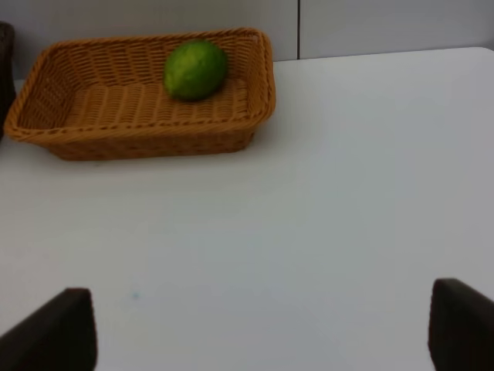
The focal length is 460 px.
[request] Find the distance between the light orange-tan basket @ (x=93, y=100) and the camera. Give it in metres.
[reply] approx. 0.631 m
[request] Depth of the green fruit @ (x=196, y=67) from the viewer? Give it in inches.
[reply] approx. 22.6 in
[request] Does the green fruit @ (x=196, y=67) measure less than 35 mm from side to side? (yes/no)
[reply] no
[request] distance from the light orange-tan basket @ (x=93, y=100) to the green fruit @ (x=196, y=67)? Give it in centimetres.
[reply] approx. 15.8 cm
